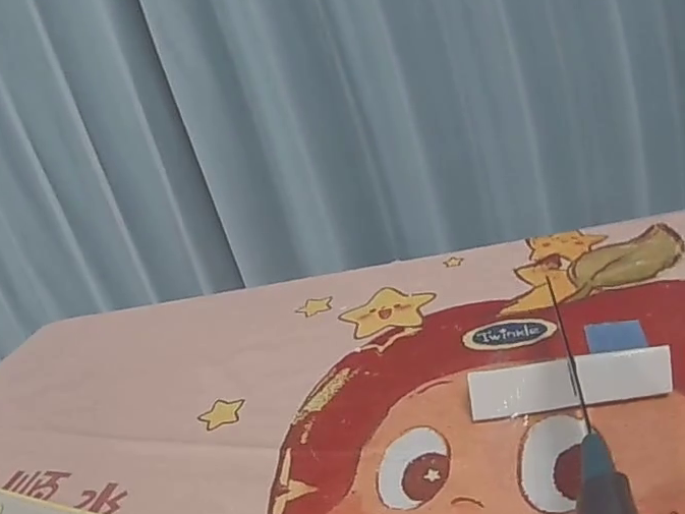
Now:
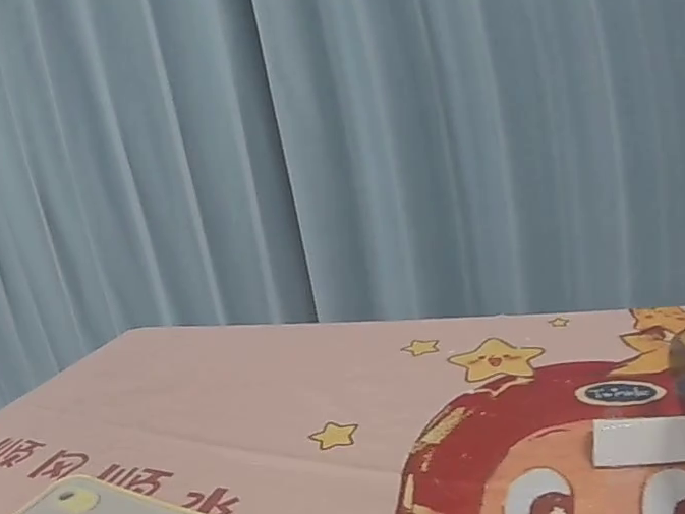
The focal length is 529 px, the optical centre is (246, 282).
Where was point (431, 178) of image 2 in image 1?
[333, 125]
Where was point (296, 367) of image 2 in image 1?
[192, 344]
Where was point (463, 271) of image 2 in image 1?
[382, 215]
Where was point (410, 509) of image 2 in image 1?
[285, 486]
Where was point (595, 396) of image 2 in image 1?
[482, 340]
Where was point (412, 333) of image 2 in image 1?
[307, 292]
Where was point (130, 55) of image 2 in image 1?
[19, 42]
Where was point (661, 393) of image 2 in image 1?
[551, 329]
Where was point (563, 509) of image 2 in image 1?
[437, 471]
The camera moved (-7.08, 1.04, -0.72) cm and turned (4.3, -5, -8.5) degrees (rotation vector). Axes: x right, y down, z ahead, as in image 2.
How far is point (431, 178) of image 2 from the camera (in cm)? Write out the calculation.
Same point in image 1: (333, 125)
Lens distortion: too large to triangulate
Depth ≈ 100.5 cm
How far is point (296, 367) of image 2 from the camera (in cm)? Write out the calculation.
Same point in image 1: (192, 344)
Lens distortion: small
With the camera's turn undone = (192, 344) rotated by (-4.3, 5, 8.5) degrees = (226, 379)
Disparity in x = 226 - 296 = -70 px
Pixels from centre = 226 - 246 = -20 px
Depth = (focal length * move right - pixels from centre * move ahead) / disparity = (529 * (-7.08) - (-20) * (-0.72)) / (-70) = (-3745.32 - 14.4) / (-70) = -3759.72 / (-70) = 53.7 cm
